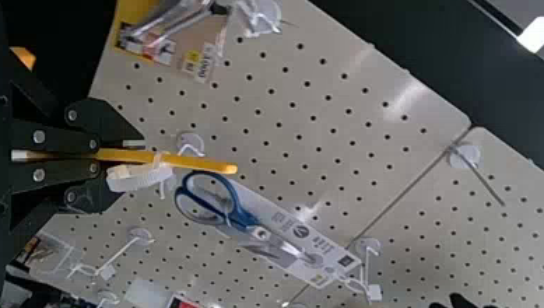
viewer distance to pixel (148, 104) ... 36.1 centimetres
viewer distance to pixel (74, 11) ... 33.4 centimetres
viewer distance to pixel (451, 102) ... 35.8 centimetres
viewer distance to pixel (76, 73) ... 36.6 centimetres
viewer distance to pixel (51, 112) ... 10.9 centimetres
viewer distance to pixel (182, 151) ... 38.0 centimetres
